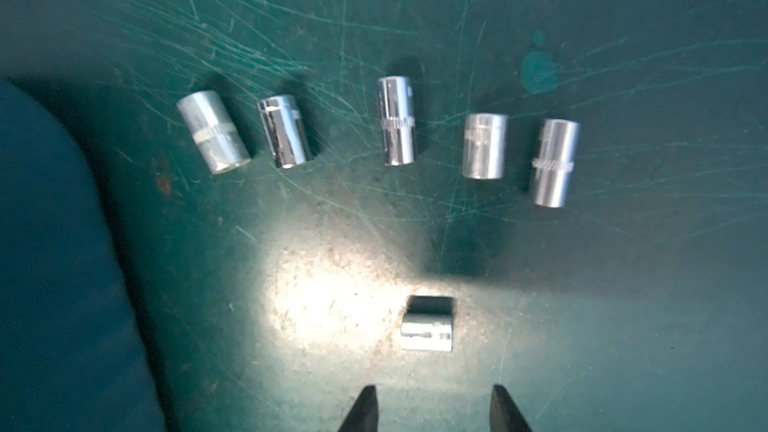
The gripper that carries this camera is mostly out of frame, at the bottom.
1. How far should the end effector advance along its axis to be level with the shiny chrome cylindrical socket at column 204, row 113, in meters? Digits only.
0.047
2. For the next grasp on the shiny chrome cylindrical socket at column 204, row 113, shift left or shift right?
left
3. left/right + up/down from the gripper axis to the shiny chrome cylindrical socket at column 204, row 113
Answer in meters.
0.071 left, 0.071 up
